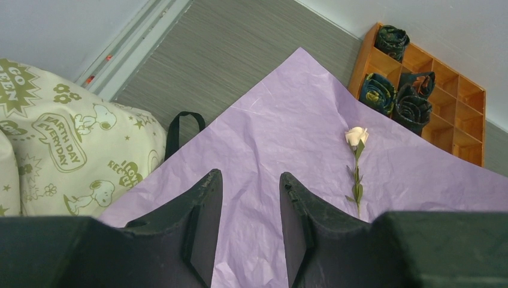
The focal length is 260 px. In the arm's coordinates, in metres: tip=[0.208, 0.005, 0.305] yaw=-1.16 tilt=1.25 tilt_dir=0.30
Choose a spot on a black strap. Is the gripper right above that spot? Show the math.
Black strap: pixel (174, 131)
Going straight down, the gripper lands at: (196, 219)
Error right in the picture ≈ -0.048 m
Error up in the picture ≈ 0.127 m
Picture right, in the arm's axes = (cos(yaw), sin(yaw)) = (cos(-1.16), sin(-1.16)) = (0.399, -0.917)
Picture up, in the arm's axes = (-sin(yaw), cos(yaw)) = (0.917, 0.399)
Move = error right · picture right + error up · picture up = -0.048 · (0.399, -0.917) + 0.127 · (0.917, 0.399) = (0.097, 0.095) m
Target = tip + move = (0.208, 0.005) + (0.097, 0.095) = (0.305, 0.100) m
Distance to move = √(0.097² + 0.095²) = 0.136 m
Lined up (within 0.02 m)? 0.136 ≥ 0.02, so no
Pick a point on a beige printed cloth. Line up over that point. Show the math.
Beige printed cloth: pixel (87, 142)
Going straight down, the gripper lands at: (196, 219)
Error right in the picture ≈ -0.142 m
Error up in the picture ≈ 0.073 m
Picture right, in the arm's axes = (cos(yaw), sin(yaw)) = (cos(-1.16), sin(-1.16)) = (0.399, -0.917)
Picture up, in the arm's axes = (-sin(yaw), cos(yaw)) = (0.917, 0.399)
Move = error right · picture right + error up · picture up = -0.142 · (0.399, -0.917) + 0.073 · (0.917, 0.399) = (0.010, 0.159) m
Target = tip + move = (0.208, 0.005) + (0.010, 0.159) = (0.218, 0.164) m
Distance to move = √(0.010² + 0.159²) = 0.159 m
Lined up before moving (within 0.02 m)? 0.159 ≥ 0.02, so no
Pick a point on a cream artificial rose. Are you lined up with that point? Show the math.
Cream artificial rose: pixel (357, 134)
Going straight down, the gripper lands at: (196, 219)
Error right in the picture ≈ 0.296 m
Error up in the picture ≈ 0.163 m
Picture right, in the arm's axes = (cos(yaw), sin(yaw)) = (cos(-1.16), sin(-1.16)) = (0.399, -0.917)
Picture up, in the arm's axes = (-sin(yaw), cos(yaw)) = (0.917, 0.399)
Move = error right · picture right + error up · picture up = 0.296 · (0.399, -0.917) + 0.163 · (0.917, 0.399) = (0.268, -0.206) m
Target = tip + move = (0.208, 0.005) + (0.268, -0.206) = (0.476, -0.201) m
Distance to move = √(0.268² + (-0.206)²) = 0.338 m
Lined up (within 0.02 m)? 0.338 ≥ 0.02, so no
